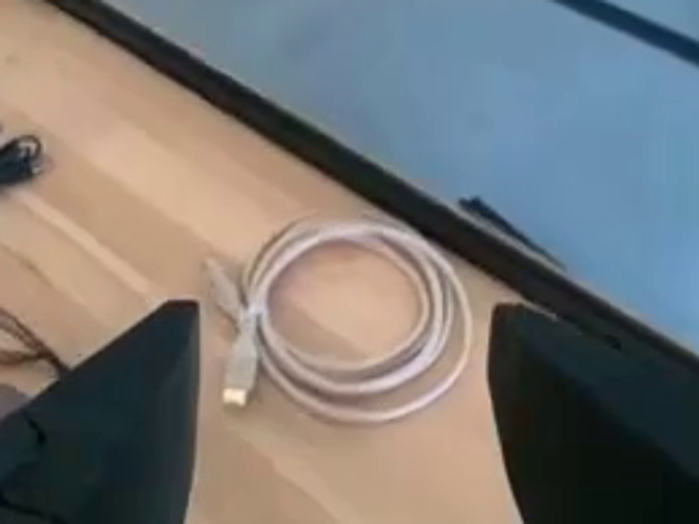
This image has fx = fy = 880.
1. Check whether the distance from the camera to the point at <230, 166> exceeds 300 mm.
Yes.
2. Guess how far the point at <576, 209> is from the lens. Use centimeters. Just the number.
168.5
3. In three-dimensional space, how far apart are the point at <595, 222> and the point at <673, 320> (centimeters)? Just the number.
22.3
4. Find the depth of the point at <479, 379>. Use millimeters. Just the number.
577
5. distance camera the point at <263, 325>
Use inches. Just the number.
22.3
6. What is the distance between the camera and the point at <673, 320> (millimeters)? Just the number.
1573
